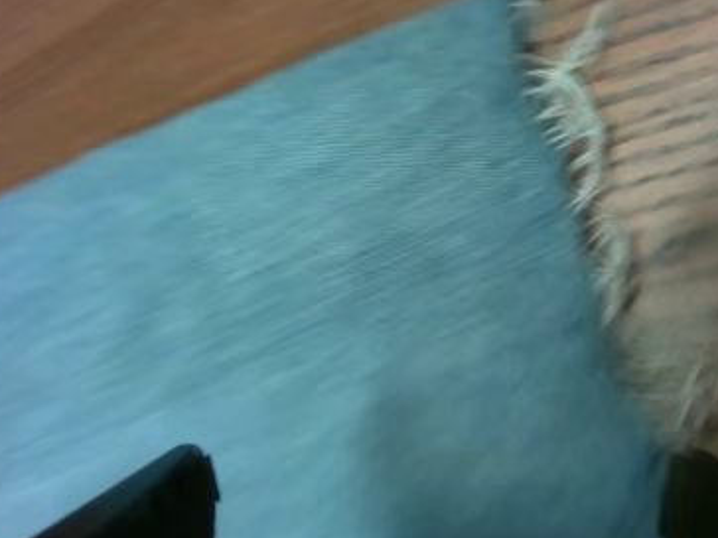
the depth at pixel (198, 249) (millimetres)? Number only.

173

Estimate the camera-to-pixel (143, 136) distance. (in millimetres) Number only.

183

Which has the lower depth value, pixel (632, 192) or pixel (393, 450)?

pixel (632, 192)

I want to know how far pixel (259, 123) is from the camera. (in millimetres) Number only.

161

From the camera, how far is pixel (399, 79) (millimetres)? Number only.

140

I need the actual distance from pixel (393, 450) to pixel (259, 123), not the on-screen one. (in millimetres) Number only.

85

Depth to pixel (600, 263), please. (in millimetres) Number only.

117

